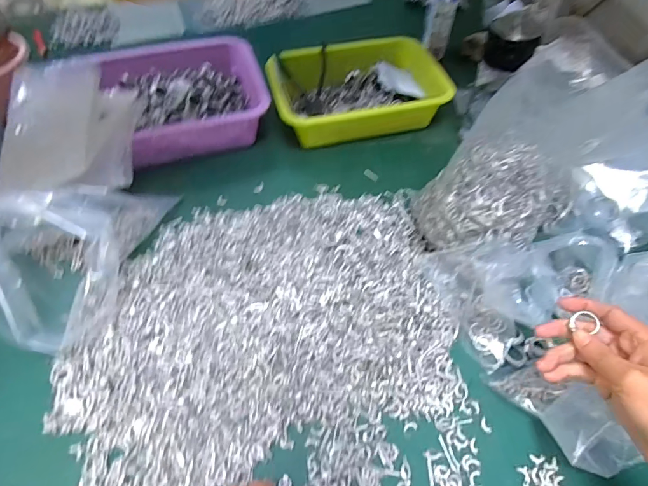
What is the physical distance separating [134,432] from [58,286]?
21.7 centimetres

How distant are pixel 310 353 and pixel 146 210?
1.009 feet

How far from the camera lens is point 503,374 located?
0.42 meters

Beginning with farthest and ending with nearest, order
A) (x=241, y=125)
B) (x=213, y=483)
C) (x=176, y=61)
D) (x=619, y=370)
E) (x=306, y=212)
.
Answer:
(x=176, y=61)
(x=241, y=125)
(x=306, y=212)
(x=213, y=483)
(x=619, y=370)

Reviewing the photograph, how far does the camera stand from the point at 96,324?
448mm

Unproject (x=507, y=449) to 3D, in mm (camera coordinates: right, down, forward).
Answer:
(173, 194, 375)

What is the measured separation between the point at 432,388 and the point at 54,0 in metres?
1.84

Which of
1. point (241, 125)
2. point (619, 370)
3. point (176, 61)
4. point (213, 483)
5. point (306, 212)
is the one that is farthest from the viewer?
point (176, 61)

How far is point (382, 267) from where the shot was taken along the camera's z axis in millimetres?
472

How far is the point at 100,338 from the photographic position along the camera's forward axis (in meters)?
0.44

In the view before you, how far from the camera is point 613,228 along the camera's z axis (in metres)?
0.53

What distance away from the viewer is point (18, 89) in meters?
0.55

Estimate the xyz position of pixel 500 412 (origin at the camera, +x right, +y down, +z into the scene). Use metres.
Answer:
(0.174, 0.168, 0.394)

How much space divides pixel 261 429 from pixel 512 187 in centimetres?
36.1

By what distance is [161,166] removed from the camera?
61.5 cm

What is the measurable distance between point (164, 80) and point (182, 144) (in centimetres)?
14.3

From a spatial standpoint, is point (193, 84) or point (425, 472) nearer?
point (425, 472)

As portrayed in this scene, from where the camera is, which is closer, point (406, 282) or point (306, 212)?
point (406, 282)

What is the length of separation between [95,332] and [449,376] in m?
0.38

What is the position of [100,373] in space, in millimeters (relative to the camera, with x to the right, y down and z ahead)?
(-225, 131, 418)

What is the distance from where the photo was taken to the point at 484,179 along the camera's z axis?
0.45 meters

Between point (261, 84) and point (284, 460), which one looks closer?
point (284, 460)

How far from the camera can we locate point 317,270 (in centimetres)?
46.2
